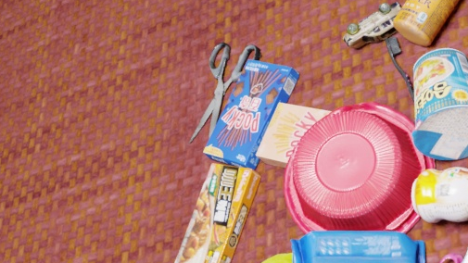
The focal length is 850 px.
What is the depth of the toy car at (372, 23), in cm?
115.0
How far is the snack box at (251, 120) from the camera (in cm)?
120.8
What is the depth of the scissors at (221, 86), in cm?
127.5
